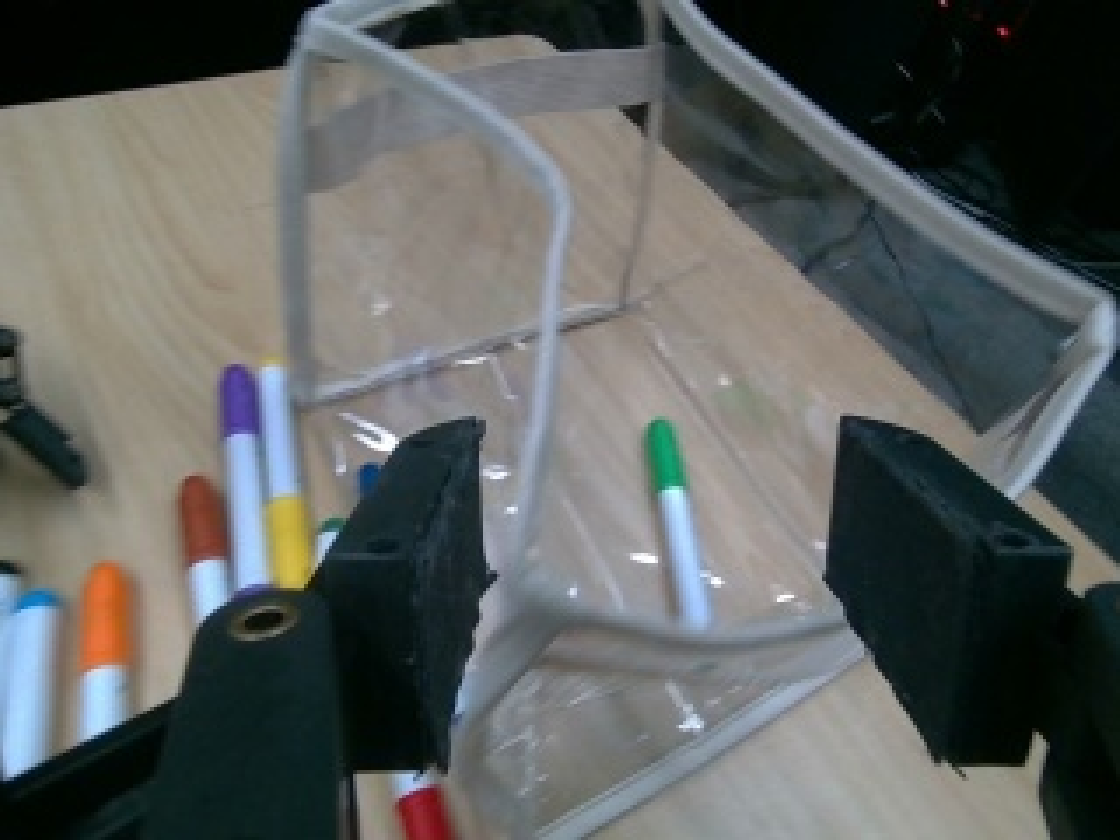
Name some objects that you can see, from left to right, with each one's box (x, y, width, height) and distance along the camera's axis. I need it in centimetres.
orange marker: [80, 560, 53, 182]; 29.0 cm
orange marker: [178, 476, 56, 147]; 32.9 cm
purple marker: [220, 364, 53, 228]; 36.7 cm
yellow marker: [259, 360, 56, 228]; 32.5 cm
clear plastic bag: [280, 0, 833, 836]; 42.2 cm
green marker: [648, 420, 62, 210]; 39.4 cm

